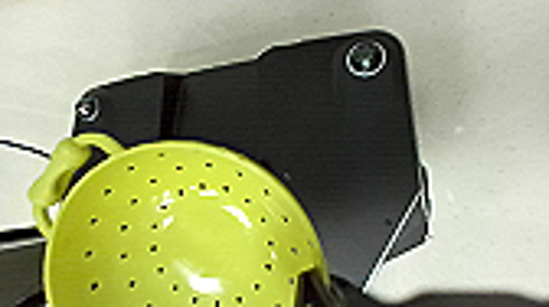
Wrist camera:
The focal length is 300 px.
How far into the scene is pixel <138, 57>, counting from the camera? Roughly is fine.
Pixel <138, 57> is at a depth of 94cm.

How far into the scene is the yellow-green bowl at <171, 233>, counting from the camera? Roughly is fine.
The distance between the lens and the yellow-green bowl at <171, 233> is 15cm.

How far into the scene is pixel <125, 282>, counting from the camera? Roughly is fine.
From where the picture was taken, pixel <125, 282> is about 15cm away.

